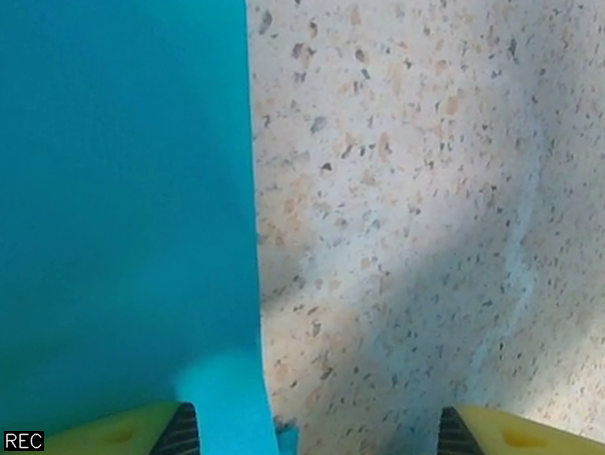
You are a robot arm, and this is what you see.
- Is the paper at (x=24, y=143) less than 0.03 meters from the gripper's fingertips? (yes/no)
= no
